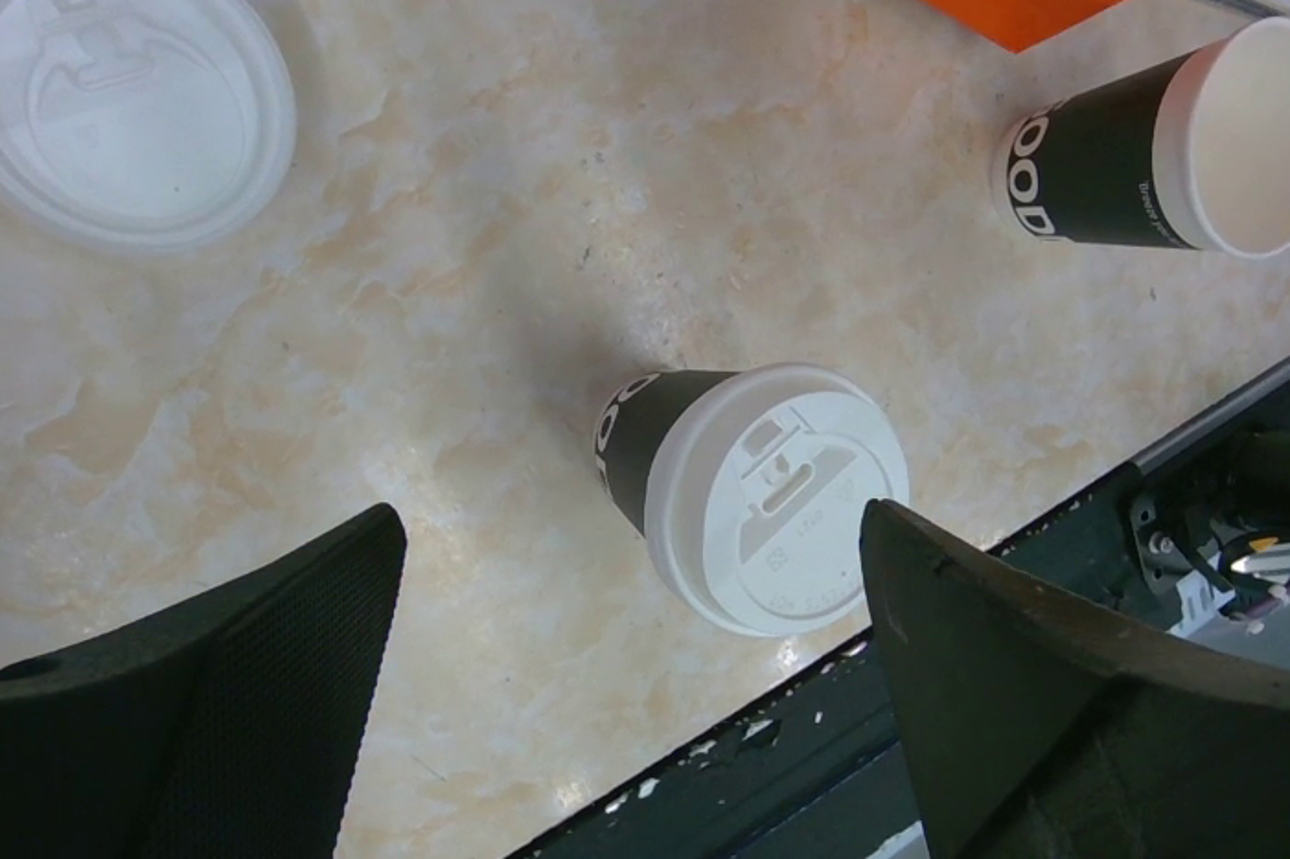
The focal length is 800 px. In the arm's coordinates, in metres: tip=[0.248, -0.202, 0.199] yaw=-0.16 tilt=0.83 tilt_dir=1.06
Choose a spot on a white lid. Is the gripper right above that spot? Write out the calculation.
White lid: at (111, 85)
Going straight down, the gripper lands at: (471, 418)
Gap right in the picture ~ -0.114 m
Gap up in the picture ~ 0.111 m
Picture right, in the arm's axes = (cos(yaw), sin(yaw)) = (cos(-0.16), sin(-0.16)) = (0.987, -0.159)
Picture up, in the arm's axes = (-sin(yaw), cos(yaw)) = (0.159, 0.987)
Move = gap right * picture right + gap up * picture up = -0.114 * (0.987, -0.159) + 0.111 * (0.159, 0.987) = (-0.095, 0.128) m
Target = tip + move = (0.248, -0.202) + (-0.095, 0.128) = (0.153, -0.074) m
Distance to move = sqrt((-0.095)**2 + 0.128**2) = 0.159 m
Lined up (within 0.02 m)? 0.159 >= 0.02, so no
